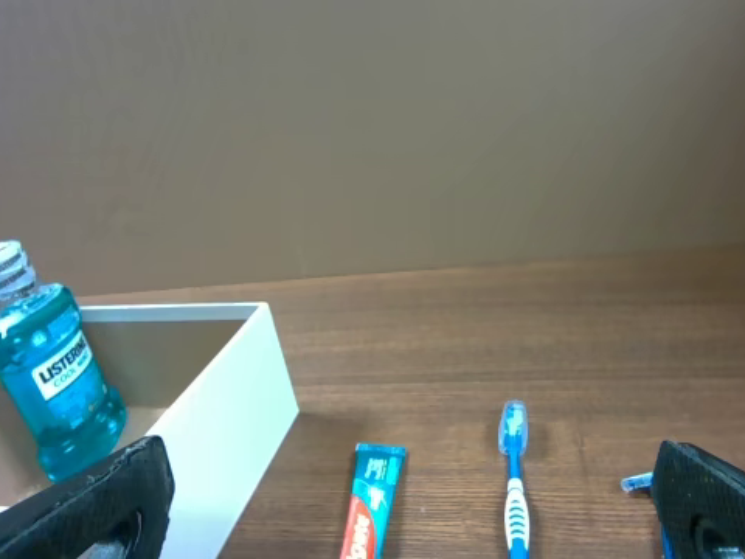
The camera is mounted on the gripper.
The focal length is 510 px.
Hit the blue mouthwash bottle near (28, 339) from its left side, as seen in the image: would it move toward the picture's middle?
Options: yes | no
Answer: yes
When the toothpaste tube is spotted after the blue mouthwash bottle near (28, 339) during a straight side-to-side glance across the photo, toward which side, left or right, is the glance moving?
Options: right | left
Answer: right
Cropping in from just one edge, from which edge, bottom or top, would the blue mouthwash bottle near (28, 339) survive longer than the toothpaste tube?
Options: bottom | top
Answer: bottom
Scanning the photo from top to bottom, which of the toothpaste tube or the blue mouthwash bottle near (28, 339) would you reach first?
Options: the blue mouthwash bottle | the toothpaste tube
Answer: the blue mouthwash bottle
